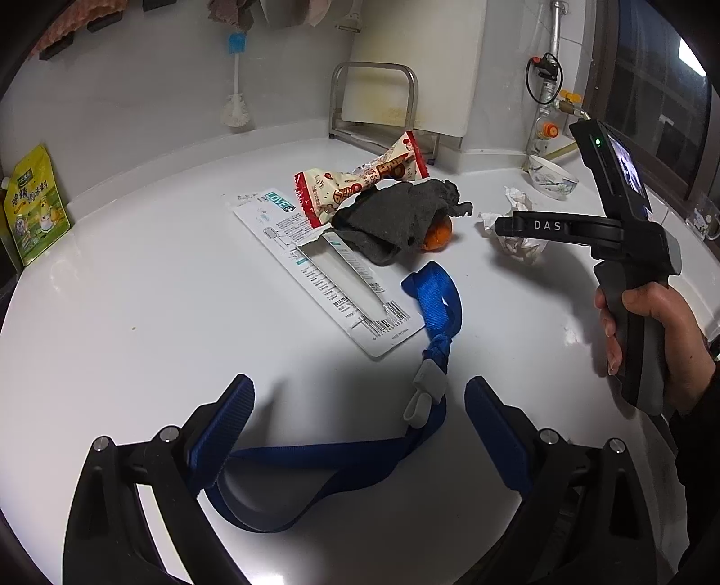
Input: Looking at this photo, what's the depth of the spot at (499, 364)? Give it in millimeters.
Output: 165
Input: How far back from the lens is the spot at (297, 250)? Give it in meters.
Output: 0.197
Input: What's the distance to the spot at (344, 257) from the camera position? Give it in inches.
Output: 7.7
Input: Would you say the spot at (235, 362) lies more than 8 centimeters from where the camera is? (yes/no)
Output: yes
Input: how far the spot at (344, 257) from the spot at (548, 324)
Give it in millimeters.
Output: 178
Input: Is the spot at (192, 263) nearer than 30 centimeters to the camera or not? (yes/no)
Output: yes
